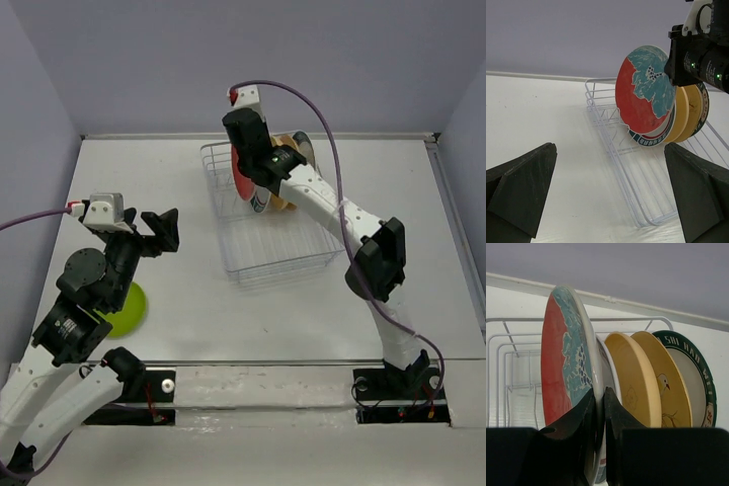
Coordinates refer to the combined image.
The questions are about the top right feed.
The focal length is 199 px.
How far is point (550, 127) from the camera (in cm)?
54.7
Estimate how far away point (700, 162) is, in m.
0.10
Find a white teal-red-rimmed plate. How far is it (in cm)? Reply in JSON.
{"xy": [651, 141], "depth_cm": 52.3}
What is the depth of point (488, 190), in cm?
7.3
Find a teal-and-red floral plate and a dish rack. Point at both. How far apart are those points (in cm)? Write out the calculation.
Teal-and-red floral plate: pixel (643, 91), depth ≈ 47.3 cm
Dish rack: pixel (657, 220), depth ≈ 45.6 cm
Gap across the image ≈ 30.3 cm
Depth gap = 47.3 - 45.6 = 1.7 cm
Total distance = √(gap across the image² + depth gap²) = √(30.3² + 1.7²) = 30.3 cm
